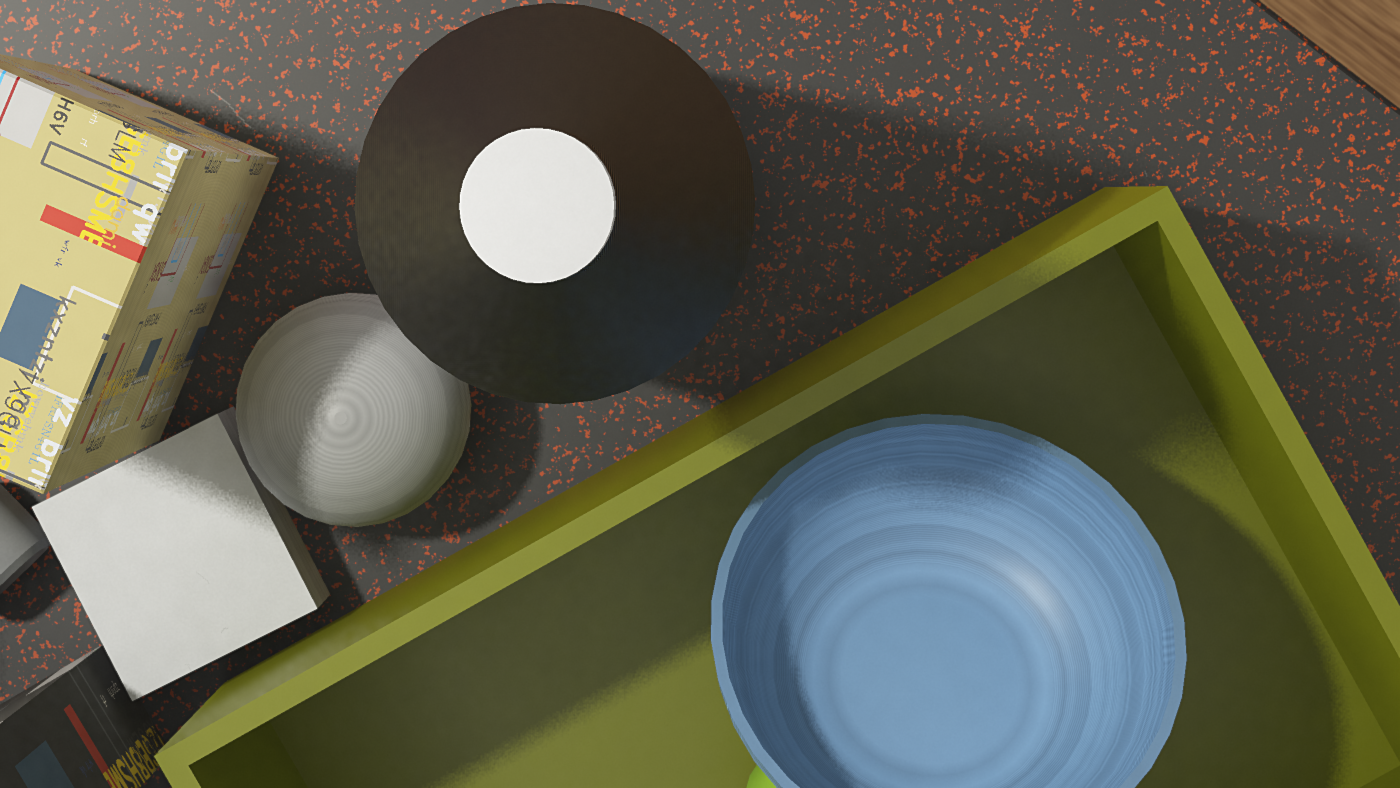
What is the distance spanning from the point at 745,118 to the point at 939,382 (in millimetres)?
97

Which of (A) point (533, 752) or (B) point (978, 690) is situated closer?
(B) point (978, 690)

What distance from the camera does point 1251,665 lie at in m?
0.911

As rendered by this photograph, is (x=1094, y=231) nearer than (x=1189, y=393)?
Yes

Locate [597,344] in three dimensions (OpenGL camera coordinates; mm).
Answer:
(-22, 11, -651)

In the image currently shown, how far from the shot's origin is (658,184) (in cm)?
63.4

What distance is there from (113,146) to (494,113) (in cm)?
14.8

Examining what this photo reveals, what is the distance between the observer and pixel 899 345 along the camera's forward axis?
788 mm

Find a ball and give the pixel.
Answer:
[349, 414]

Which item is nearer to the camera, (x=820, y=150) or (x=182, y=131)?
(x=182, y=131)

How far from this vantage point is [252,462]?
86.3 centimetres

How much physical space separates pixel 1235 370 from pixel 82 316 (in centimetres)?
29.4

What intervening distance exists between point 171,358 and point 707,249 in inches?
10.03

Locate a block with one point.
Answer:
(181, 555)

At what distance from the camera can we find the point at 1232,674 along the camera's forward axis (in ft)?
2.991

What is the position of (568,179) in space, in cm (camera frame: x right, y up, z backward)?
(-2.5, 4.2, -59.4)

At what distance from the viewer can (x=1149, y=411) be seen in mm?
906

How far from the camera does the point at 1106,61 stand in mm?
903

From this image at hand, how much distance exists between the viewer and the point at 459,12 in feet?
2.957
